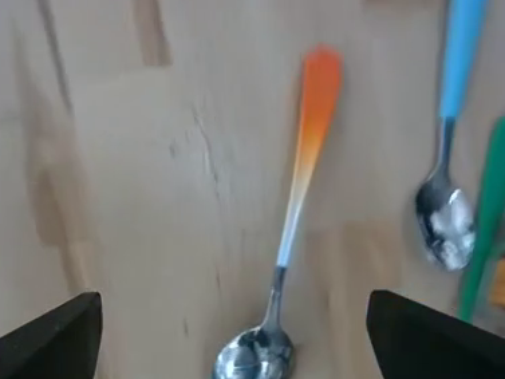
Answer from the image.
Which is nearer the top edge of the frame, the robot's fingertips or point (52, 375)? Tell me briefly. The robot's fingertips are nearer the top of the frame than point (52, 375).
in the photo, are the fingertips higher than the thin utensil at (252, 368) Yes.
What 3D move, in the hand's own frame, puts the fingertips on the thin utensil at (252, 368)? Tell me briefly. Approximately 1.3 cm to the right, 6.2 cm down and 5.8 cm forward.
